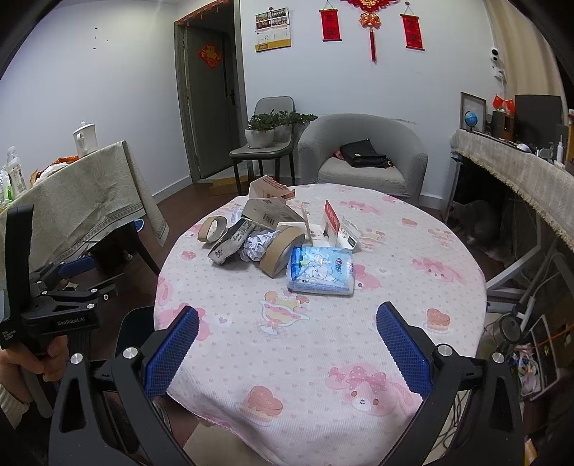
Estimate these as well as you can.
From where the picture was taken, the pink cartoon-print cloth seen at [323, 344] is about 18.6 cm away.
From the flat blue-and-white soft tissue pack seen at [321, 271] to the beige cardboard box seen at [271, 212] it is 10.6 cm.
The depth of the red-and-white SanDisk card package seen at [332, 224] is 29.4 cm.
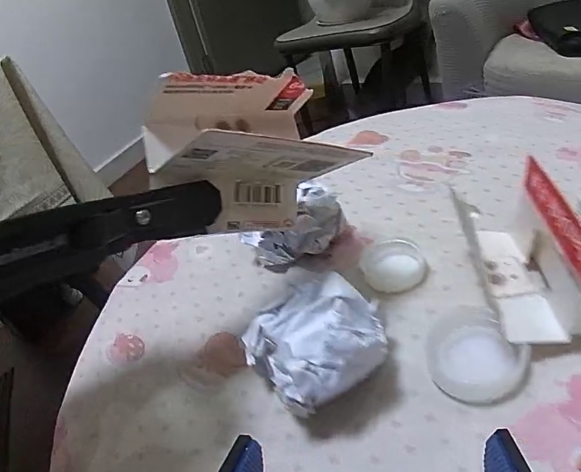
From where the picture was taken, the crumpled foil ball seen at [315, 347] is about 15.3 cm away.
From the package seen at [241, 148] to the crumpled foil ball seen at [315, 347] it is 7.5 cm.
The depth of the point at [571, 196] is 23.0 cm.
